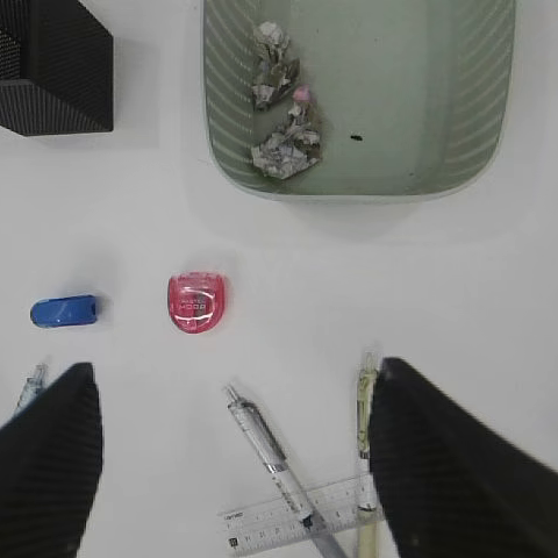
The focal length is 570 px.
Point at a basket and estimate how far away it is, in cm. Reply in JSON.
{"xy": [476, 116], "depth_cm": 32.4}
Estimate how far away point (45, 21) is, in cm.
32.3
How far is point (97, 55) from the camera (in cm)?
38.9
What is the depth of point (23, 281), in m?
0.421
